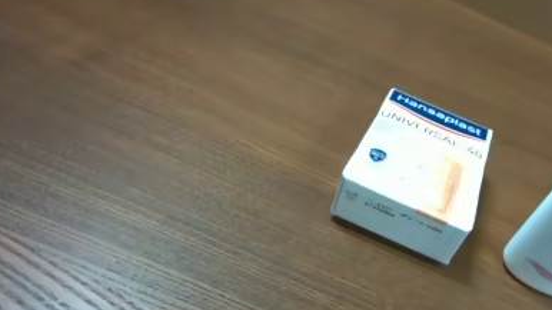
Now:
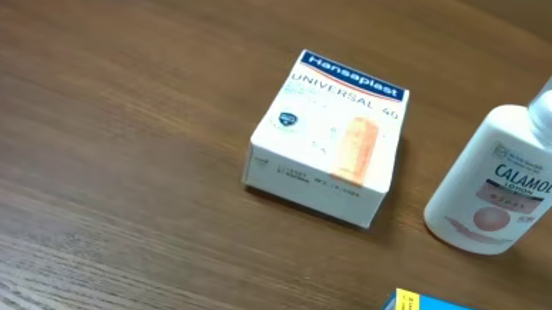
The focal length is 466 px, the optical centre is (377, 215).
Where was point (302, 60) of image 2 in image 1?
[390, 98]
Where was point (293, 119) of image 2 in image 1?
[383, 155]
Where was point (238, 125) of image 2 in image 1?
[328, 157]
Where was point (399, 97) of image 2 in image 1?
[483, 137]
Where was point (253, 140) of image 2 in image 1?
[345, 174]
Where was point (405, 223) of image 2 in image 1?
[484, 261]
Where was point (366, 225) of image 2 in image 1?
[447, 261]
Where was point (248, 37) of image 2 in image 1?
[338, 74]
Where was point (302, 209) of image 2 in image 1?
[384, 241]
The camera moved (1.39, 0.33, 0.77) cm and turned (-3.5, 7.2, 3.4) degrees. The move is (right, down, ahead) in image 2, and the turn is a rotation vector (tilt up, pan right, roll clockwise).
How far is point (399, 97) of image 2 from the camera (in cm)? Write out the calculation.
Same point in image 1: (483, 137)
Lens distortion: small
Corrected for the turn = (483, 137) rotated by (3.5, -7.2, -3.4) degrees = (418, 105)
Parallax in x = 418 − 399 = 19 px
Pixels from centre = 418 − 377 = 41 px
Depth = (focal length × move right − pixels from centre × move ahead) ÷ parallax = (466 × 1.39 − 41 × 0.77) ÷ 19 = (647.74 − 31.57) ÷ 19 = 616.17 ÷ 19 = 32.4 cm
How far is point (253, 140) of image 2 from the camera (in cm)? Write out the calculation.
Same point in image 1: (345, 174)
Lens distortion: small
Corrected for the turn = (345, 174) rotated by (3.5, -7.2, -3.4) degrees = (282, 148)
Parallax in x = 282 − 253 = 29 px
Pixels from centre = 282 − 377 = -95 px
Depth = (focal length × move right − pixels from centre × move ahead) ÷ parallax = (466 × 1.39 − (-95) × 0.77) ÷ 29 = (647.74 − (-73.15)) ÷ 29 = 720.89 ÷ 29 = 24.9 cm
